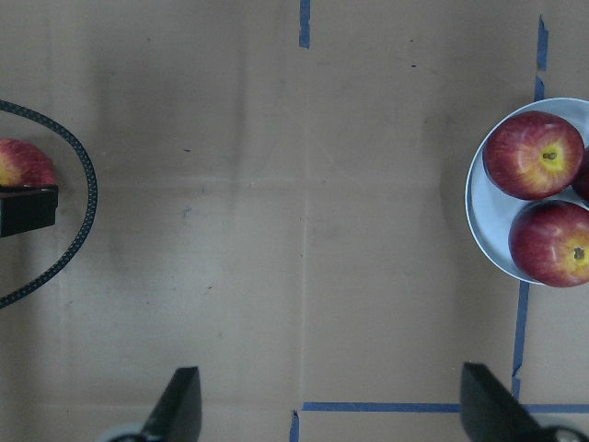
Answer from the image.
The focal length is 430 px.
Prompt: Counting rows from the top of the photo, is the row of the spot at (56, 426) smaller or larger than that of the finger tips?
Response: Larger

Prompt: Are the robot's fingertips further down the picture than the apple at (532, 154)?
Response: Yes

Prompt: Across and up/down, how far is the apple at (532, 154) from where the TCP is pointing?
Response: Right: 18.5 centimeters, then up: 9.1 centimeters

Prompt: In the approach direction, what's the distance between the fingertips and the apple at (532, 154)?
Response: 21.0 centimeters

